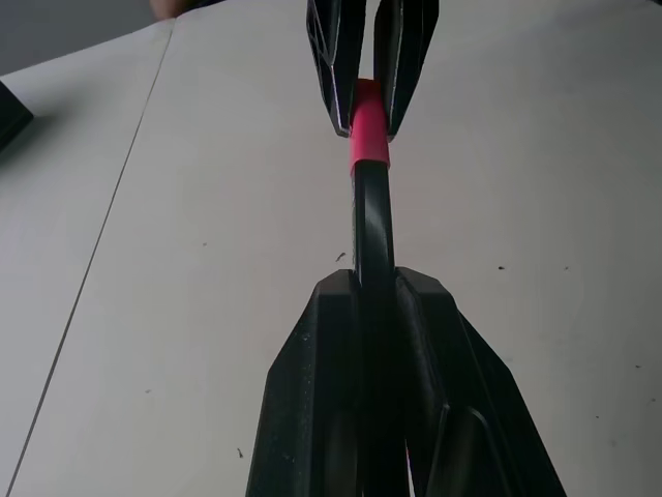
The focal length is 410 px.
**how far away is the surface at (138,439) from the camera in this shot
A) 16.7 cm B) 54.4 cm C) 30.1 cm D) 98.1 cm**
A

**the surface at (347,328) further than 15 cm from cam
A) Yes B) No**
B

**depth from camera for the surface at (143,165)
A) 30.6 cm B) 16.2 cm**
A

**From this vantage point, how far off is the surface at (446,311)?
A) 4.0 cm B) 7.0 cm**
B

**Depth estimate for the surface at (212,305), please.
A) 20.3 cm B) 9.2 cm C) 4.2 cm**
A

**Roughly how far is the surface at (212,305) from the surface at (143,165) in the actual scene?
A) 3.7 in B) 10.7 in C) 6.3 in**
C

